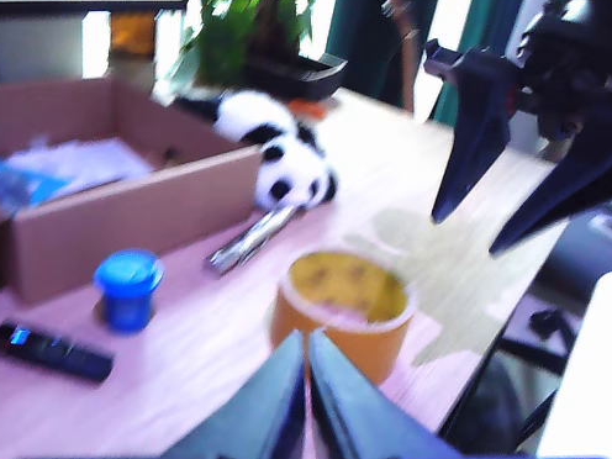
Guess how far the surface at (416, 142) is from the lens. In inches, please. around 29.6 in
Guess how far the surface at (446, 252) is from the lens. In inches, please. around 20.0 in
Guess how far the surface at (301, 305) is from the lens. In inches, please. around 12.9 in
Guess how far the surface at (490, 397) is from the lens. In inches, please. around 53.2 in
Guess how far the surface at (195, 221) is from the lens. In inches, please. around 16.9 in
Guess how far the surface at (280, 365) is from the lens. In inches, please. around 4.4 in
